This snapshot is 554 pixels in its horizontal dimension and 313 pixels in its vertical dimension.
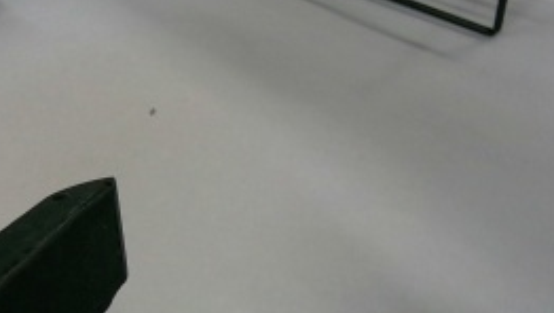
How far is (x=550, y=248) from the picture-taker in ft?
0.51

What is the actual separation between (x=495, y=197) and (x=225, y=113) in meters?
0.13

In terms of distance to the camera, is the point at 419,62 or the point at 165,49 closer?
the point at 419,62

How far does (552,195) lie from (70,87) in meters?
0.25

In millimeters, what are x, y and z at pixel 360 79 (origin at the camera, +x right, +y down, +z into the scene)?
(42, -39, 229)

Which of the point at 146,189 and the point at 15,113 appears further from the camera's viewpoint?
the point at 15,113

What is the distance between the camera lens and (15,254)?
0.217ft

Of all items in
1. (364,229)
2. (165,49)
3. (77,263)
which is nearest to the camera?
(77,263)

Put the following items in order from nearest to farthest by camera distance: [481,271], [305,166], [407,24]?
[481,271] < [305,166] < [407,24]

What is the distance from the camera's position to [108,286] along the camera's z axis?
87 millimetres

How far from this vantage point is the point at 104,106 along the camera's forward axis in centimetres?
25.6

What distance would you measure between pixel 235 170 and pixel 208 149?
21mm

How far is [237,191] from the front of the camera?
19.9 cm

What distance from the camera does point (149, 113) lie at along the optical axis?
0.24 meters

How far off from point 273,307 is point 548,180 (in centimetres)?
11.5

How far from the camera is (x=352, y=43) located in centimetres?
24.9

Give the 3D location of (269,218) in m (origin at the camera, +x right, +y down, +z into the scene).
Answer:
(-0.003, 0.025, 0.186)

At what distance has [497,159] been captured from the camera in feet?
0.60

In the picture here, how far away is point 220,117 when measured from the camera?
23.1 centimetres

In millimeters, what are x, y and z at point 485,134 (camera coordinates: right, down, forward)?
(89, -10, 192)

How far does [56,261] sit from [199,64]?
203 mm

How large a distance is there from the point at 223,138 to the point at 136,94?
0.07 metres

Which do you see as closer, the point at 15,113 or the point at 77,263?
the point at 77,263
